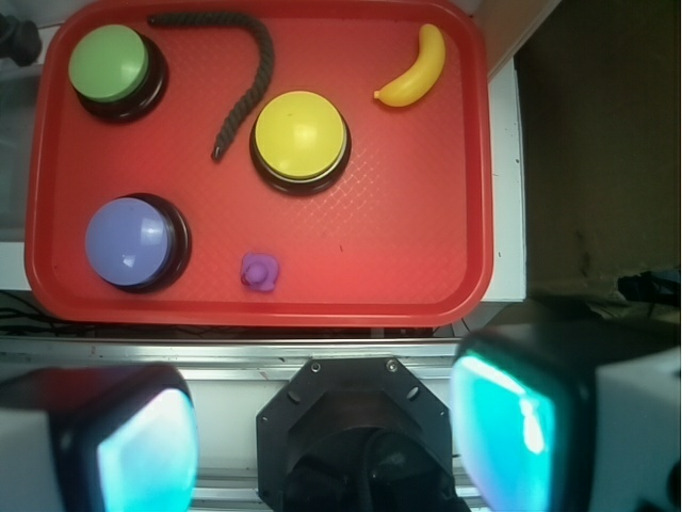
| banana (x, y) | x=416, y=72 |
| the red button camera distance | red button not found |
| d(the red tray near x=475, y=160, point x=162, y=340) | 33cm |
